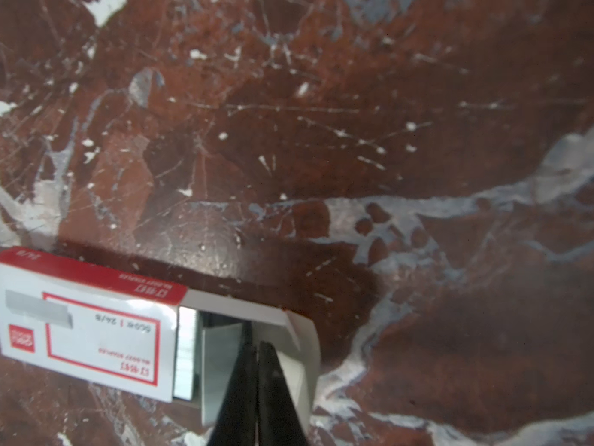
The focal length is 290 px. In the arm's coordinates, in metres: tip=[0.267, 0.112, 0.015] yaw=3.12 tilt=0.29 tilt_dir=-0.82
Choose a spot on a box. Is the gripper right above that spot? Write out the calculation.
Box: pixel (145, 336)
Where the gripper would land: (255, 336)
Offset right in the image ≈ -0.035 m
Offset up in the image ≈ 0.004 m
Image right, in the arm's axes = (cos(yaw), sin(yaw)) = (cos(3.12), sin(3.12)) = (-1.000, 0.022)
Image up, in the arm's axes = (-sin(yaw), cos(yaw)) = (-0.022, -1.000)
Move = offset right × image right + offset up × image up = -0.035 × (-1.000, 0.022) + 0.004 × (-0.022, -1.000) = (0.035, -0.005) m
New position = tip + move = (0.267, 0.112) + (0.035, -0.005) = (0.302, 0.107) m
Length of the move = √(0.035² + (-0.005)²) = 0.035 m
Lined up (within 0.02 m)? 0.035 ≥ 0.02, so no
